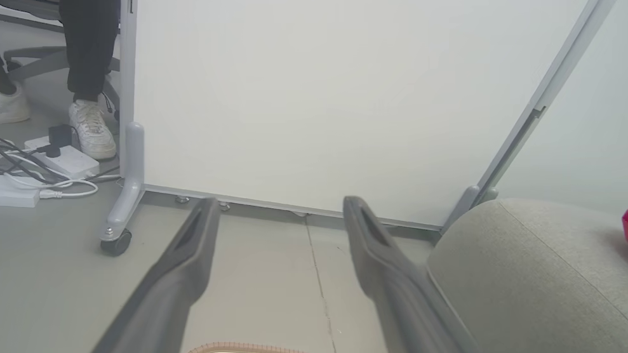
1. Find the distance between the spot at pixel column 114, row 233 and the camera. [m]
0.590 m
2. What's the range from the camera to the spot at pixel column 552, row 101 (m)?
0.821 m
3. How far from the spot at pixel column 613, row 203 is the spot at pixel column 446, row 200 (m)?
0.641 m
